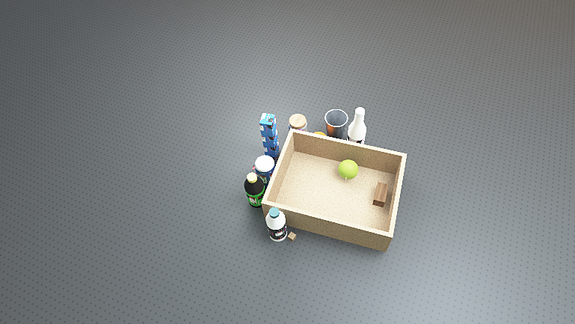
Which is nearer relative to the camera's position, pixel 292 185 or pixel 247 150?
pixel 292 185

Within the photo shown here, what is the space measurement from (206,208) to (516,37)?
154.9 centimetres

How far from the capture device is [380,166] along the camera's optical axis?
51.74 inches

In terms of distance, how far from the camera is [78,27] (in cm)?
188.7

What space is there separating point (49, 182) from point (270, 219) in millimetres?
860

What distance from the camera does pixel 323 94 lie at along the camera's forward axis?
5.100ft

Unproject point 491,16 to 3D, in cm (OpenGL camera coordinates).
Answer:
(97.7, 69.7, -177.2)

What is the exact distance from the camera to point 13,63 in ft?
5.787

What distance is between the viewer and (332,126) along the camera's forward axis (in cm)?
132.7

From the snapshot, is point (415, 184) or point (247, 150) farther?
point (247, 150)

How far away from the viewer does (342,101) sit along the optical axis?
1529mm

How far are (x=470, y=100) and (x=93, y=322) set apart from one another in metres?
1.522

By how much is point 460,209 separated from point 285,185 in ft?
1.931

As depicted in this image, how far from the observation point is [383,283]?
1130mm

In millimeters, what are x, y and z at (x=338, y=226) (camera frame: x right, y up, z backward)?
(152, -191, -1130)

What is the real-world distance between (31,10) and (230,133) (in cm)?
140.3

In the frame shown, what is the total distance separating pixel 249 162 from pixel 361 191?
1.365ft

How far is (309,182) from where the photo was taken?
4.354ft

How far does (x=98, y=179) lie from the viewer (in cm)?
138.9

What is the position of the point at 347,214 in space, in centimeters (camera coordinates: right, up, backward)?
(19.9, -17.3, -125.4)
